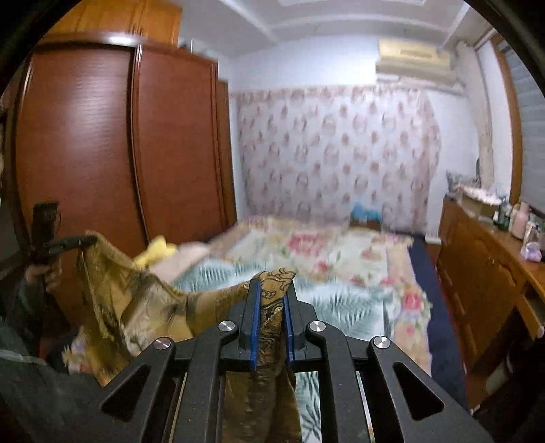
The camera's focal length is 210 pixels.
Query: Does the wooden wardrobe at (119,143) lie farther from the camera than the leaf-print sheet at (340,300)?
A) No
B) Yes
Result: B
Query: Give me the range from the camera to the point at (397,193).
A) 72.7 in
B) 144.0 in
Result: A
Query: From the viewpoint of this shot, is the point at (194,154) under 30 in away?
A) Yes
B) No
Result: B
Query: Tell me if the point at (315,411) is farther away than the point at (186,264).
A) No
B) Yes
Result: A
